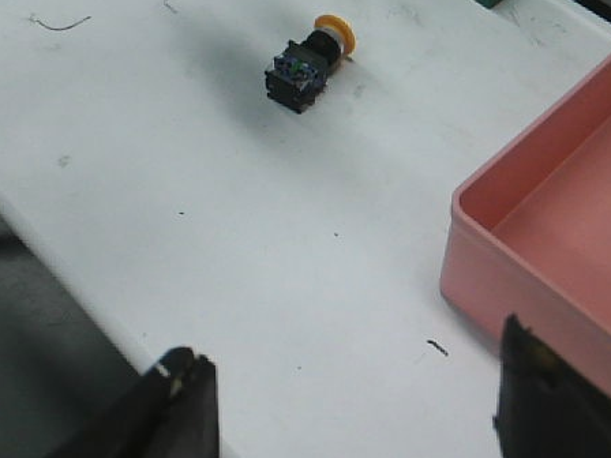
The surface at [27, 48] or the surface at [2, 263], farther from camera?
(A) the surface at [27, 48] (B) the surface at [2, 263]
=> B
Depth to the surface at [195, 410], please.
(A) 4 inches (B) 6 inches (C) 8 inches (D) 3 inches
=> A
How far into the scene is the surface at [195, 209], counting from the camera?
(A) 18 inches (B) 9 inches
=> A
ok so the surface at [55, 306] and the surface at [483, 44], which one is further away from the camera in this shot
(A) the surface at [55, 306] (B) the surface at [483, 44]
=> A
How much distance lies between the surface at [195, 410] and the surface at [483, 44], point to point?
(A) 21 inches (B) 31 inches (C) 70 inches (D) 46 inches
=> A
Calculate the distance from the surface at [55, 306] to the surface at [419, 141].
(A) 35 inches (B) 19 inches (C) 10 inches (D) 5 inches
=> A
